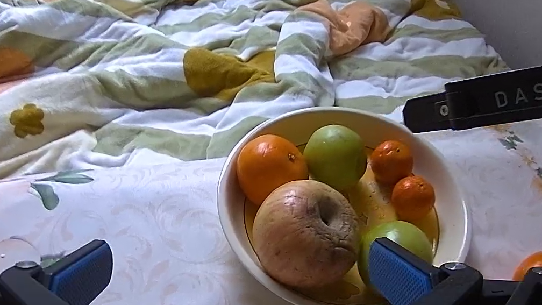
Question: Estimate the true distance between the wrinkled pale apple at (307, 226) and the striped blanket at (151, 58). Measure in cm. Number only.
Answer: 57.8

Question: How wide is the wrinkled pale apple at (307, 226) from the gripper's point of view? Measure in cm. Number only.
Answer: 6.7

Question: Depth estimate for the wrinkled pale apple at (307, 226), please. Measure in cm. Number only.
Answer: 22.7

